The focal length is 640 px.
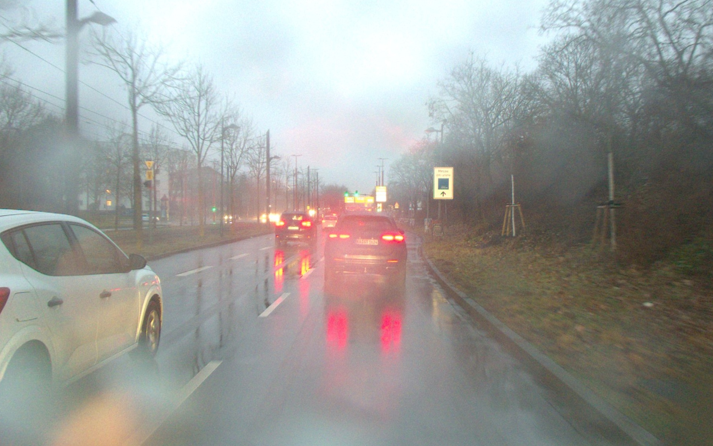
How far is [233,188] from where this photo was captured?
41.3m

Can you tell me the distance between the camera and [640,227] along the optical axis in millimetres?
12716

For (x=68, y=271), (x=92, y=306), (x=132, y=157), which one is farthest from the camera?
(x=132, y=157)

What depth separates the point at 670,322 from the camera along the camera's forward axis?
8.33m

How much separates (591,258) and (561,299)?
12.1 feet

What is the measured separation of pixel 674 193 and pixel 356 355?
716cm

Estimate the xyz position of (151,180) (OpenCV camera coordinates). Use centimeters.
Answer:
(-885, -175, 2786)

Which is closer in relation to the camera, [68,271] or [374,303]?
[68,271]

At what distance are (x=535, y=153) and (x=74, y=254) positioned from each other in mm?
34246

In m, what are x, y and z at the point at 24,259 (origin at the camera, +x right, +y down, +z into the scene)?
(-2.13, 0.22, 4.14)

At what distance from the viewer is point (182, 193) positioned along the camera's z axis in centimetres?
2823

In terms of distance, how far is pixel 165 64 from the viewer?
2240 cm

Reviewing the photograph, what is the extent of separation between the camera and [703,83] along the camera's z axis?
37.3 feet

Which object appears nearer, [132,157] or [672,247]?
[672,247]

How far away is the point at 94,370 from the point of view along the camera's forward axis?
5.09 metres

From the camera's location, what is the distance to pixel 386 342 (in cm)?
1349

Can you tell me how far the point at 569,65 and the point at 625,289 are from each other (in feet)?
21.4

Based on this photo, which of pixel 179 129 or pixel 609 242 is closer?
pixel 609 242

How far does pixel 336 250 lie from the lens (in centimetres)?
1371

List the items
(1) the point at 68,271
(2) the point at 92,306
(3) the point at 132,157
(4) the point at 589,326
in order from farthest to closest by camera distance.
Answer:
(3) the point at 132,157
(4) the point at 589,326
(2) the point at 92,306
(1) the point at 68,271

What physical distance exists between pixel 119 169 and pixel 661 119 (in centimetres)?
2196

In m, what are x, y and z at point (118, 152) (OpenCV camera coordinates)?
(-10.11, -2.84, 27.33)

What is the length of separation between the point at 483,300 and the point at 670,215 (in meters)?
4.41
